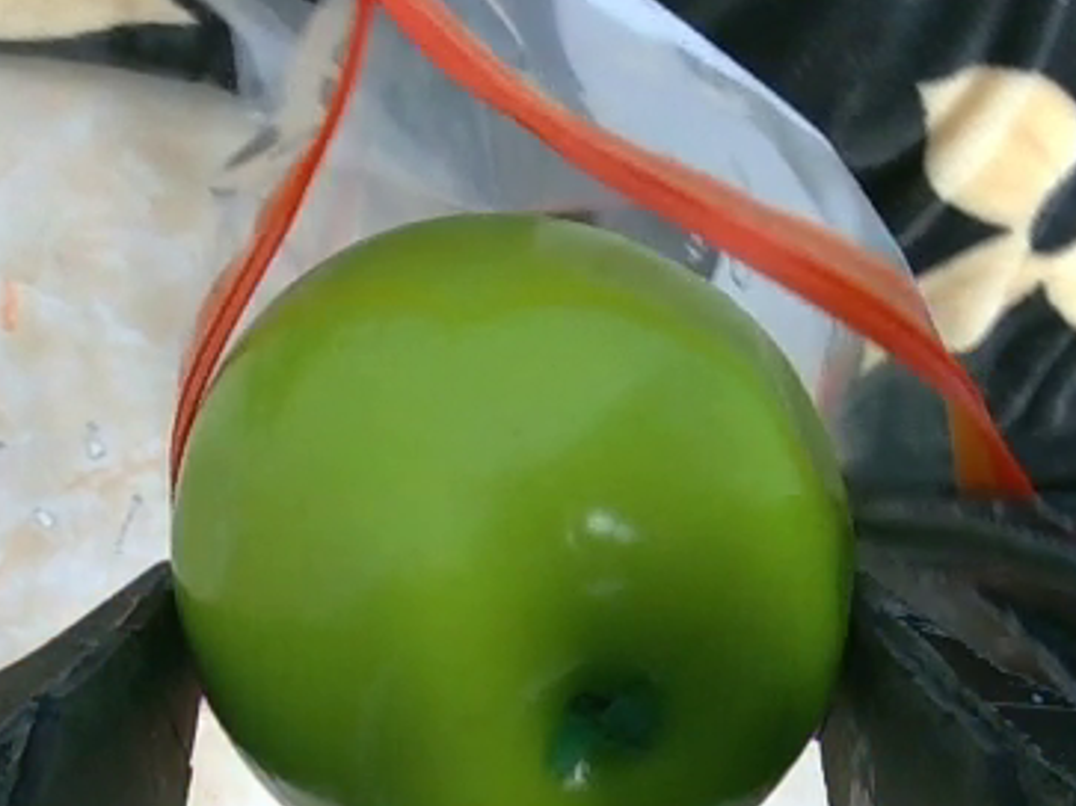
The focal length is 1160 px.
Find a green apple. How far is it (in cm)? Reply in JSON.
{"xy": [514, 552], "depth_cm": 10.3}
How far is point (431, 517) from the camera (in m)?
0.104
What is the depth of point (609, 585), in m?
0.105
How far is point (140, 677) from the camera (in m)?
0.117
